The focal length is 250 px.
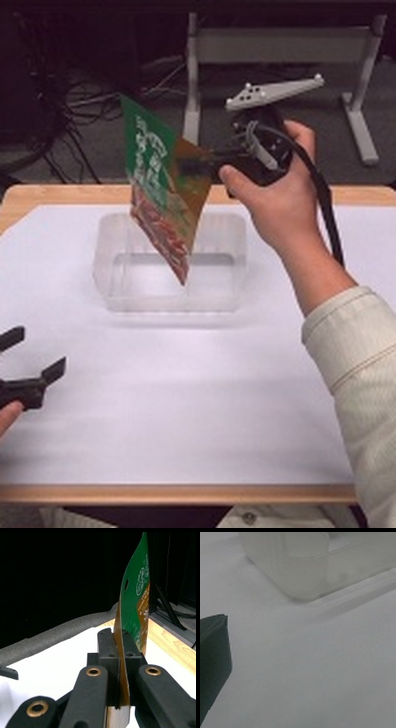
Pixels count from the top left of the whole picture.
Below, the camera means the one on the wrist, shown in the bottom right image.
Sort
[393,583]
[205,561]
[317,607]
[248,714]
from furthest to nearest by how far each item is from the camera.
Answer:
[205,561], [393,583], [317,607], [248,714]

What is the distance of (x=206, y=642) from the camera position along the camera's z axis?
3.18 inches

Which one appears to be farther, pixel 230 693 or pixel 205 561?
pixel 205 561

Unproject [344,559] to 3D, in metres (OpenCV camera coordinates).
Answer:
(0.044, -0.066, 0.234)

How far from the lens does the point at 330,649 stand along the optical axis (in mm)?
205

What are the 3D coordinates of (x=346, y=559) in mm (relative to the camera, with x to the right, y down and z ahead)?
(46, -67, 236)

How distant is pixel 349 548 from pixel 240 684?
150 millimetres

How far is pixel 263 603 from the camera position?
25.2cm

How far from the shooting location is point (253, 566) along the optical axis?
30.5 cm

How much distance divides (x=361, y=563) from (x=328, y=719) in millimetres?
163

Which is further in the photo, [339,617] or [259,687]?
[339,617]

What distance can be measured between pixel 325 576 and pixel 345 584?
3.6cm

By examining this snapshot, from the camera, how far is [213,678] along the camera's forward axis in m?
0.086

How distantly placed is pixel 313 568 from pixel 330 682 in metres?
0.100

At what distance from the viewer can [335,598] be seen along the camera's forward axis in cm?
25.7

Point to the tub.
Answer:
(340, 544)

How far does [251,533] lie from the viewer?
26.5cm

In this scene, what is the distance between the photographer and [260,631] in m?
0.221
